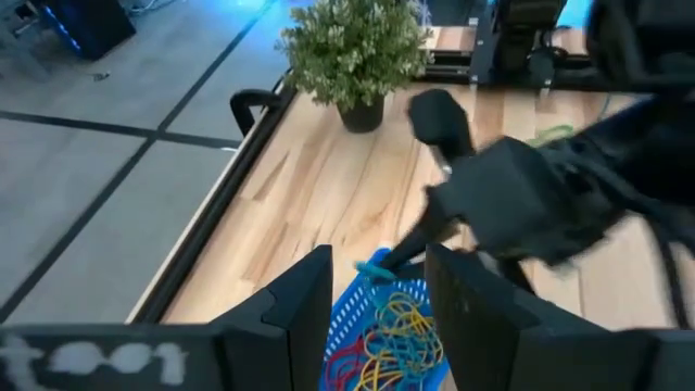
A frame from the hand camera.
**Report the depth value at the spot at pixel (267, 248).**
Approximately 1.5 ft

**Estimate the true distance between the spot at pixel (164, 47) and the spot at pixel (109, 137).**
Approximately 3.4 ft

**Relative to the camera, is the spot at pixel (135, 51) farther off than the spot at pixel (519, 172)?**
Yes

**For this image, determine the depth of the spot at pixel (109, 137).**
Approximately 6.9 ft

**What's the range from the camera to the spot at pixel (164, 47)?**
Approximately 8.9 ft

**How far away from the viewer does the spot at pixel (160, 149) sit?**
Approximately 6.4 ft

